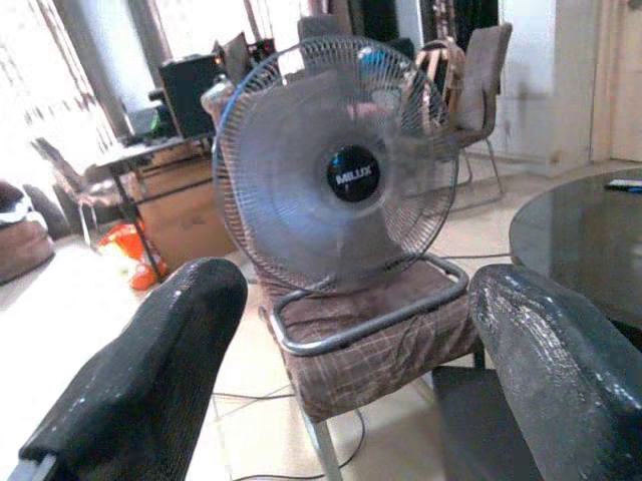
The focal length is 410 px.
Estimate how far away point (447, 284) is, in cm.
83.7
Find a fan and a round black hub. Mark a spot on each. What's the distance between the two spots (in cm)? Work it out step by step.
Fan: at (336, 161), depth ≈ 68.8 cm
Round black hub: at (352, 175), depth ≈ 69.1 cm
Difference in the image plane ≈ 3.6 cm
Depth difference = 69.1 − 68.8 = 0.3 cm
Distance = √(difference in the image plane² + depth difference²) = √(3.6² + 0.3²) = 3.6 cm
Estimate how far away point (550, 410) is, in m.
0.072
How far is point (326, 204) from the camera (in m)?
0.694
